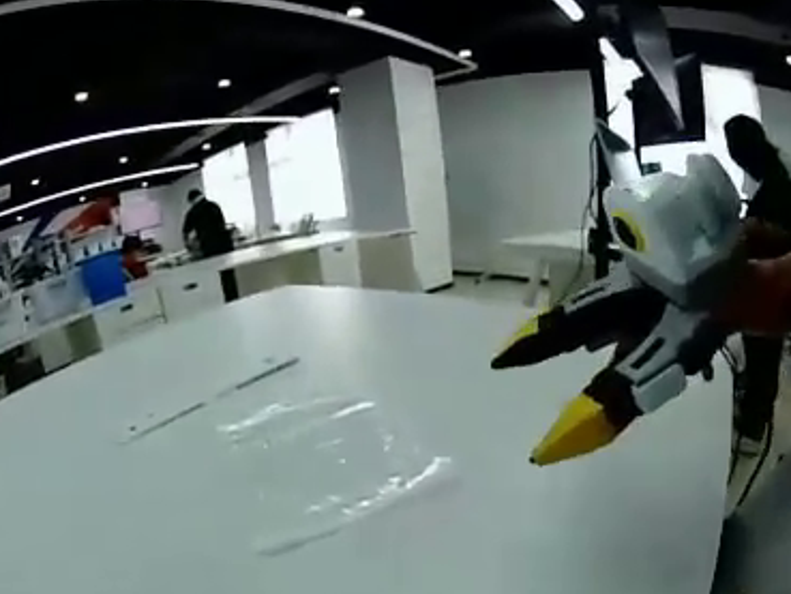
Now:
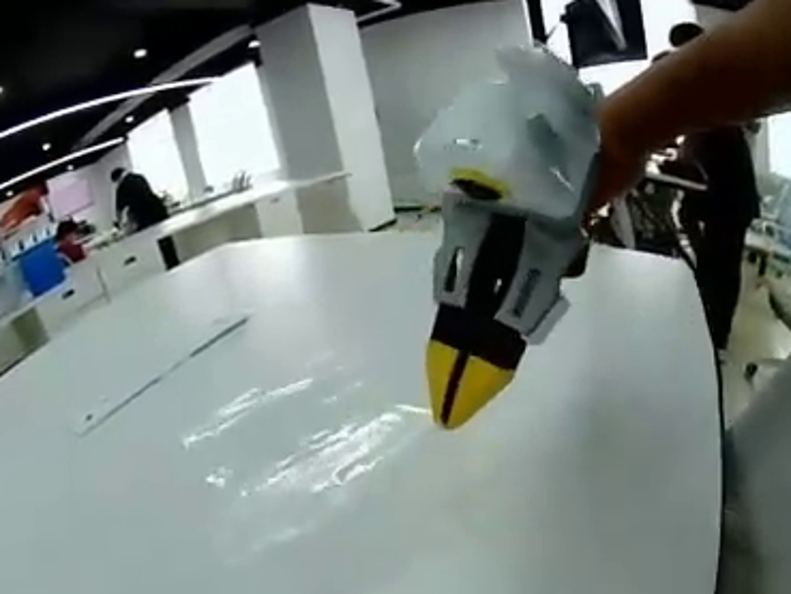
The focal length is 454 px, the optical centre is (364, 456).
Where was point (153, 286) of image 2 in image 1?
[209, 315]
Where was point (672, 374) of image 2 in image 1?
[687, 455]
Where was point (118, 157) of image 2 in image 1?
[193, 182]
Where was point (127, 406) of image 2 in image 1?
[170, 423]
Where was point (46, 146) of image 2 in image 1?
[123, 159]
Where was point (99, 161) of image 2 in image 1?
[172, 184]
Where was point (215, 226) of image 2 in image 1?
[277, 265]
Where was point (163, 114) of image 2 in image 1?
[240, 147]
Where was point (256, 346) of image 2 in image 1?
[304, 387]
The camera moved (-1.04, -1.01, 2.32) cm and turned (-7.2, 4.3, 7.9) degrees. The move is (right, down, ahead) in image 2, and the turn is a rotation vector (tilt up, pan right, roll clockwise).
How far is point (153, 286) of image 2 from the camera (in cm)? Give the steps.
Match in image 1: (209, 315)
Lens distortion: too large to triangulate
Depth ≈ 98.8 cm
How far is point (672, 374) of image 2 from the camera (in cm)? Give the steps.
Match in image 1: (687, 455)
Lens distortion: too large to triangulate
Depth ≈ 33.9 cm
